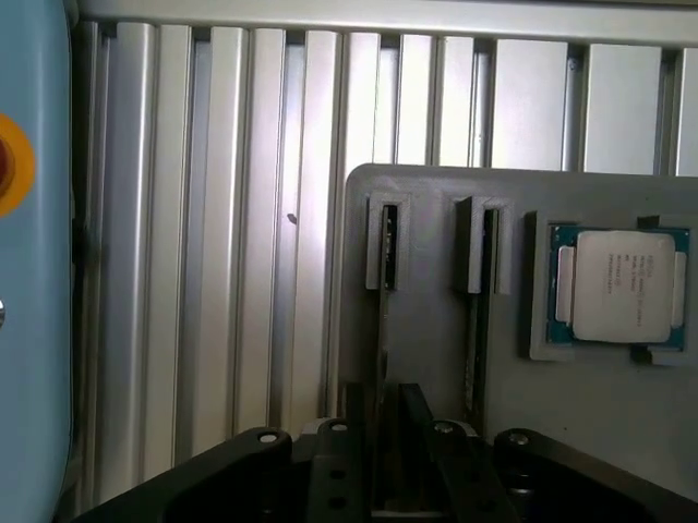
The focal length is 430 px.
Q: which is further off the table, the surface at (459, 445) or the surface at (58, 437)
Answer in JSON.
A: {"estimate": "surface at (459, 445)"}
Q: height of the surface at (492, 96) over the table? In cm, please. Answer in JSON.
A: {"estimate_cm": 0.0}
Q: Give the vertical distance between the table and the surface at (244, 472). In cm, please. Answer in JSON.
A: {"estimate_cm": 9.3}
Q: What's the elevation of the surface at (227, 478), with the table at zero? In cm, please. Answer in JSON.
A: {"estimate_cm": 9.7}
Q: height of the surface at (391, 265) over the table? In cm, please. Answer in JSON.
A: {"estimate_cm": 2.6}
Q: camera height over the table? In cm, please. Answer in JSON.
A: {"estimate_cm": 18.3}
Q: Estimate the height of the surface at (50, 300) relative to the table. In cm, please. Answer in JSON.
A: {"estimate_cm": 3.9}
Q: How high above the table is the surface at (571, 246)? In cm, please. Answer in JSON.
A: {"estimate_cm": 2.1}
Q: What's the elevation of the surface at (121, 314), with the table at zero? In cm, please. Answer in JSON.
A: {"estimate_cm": 0.0}
